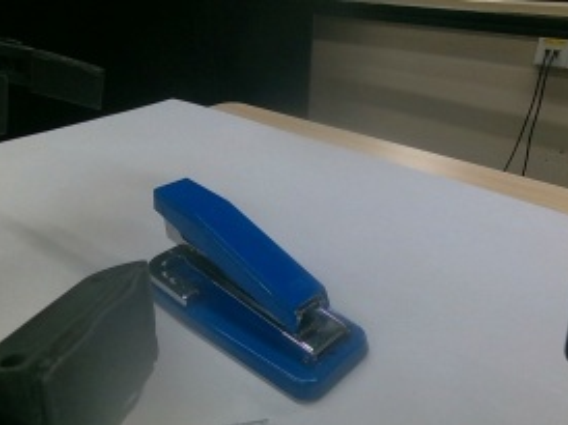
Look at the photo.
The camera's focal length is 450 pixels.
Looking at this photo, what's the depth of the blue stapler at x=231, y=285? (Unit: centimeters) It's about 23 cm away.
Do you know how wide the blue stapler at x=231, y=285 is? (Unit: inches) It measures about 2 in.
